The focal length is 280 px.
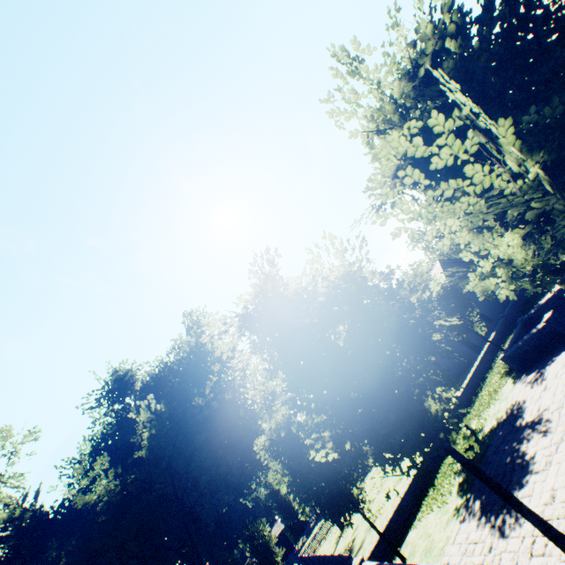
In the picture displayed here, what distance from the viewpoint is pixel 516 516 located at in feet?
23.7

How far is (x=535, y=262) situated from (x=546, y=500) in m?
8.16

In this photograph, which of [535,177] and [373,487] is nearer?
[535,177]

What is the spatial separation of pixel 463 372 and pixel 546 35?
3092 centimetres

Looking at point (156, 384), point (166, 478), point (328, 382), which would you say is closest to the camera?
point (328, 382)

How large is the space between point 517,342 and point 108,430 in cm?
5198

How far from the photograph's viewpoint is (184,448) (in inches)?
1003

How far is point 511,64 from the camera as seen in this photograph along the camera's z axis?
2.19 meters

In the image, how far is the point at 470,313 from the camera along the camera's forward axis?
19.0 meters

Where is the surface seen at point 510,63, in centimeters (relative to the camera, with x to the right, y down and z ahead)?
(179, -172, 222)

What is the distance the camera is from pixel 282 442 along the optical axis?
43.8ft

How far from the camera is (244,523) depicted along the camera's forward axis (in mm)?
62875

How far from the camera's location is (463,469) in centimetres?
1215

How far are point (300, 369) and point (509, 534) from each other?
21.7ft

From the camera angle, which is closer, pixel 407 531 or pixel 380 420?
pixel 380 420

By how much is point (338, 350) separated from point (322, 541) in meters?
41.9

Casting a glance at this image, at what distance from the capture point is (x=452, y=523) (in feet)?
32.4

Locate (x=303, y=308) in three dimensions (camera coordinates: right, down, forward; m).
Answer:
(0.61, 0.77, 8.31)

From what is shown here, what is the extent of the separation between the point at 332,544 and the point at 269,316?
3193 centimetres

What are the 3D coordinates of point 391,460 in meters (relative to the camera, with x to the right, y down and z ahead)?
(2.06, 3.37, 5.35)

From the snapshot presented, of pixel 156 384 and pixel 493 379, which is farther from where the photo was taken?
pixel 156 384

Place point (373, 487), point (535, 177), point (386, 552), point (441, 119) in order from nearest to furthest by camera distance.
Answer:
point (441, 119) → point (535, 177) → point (386, 552) → point (373, 487)

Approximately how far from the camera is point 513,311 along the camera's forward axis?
2305 centimetres
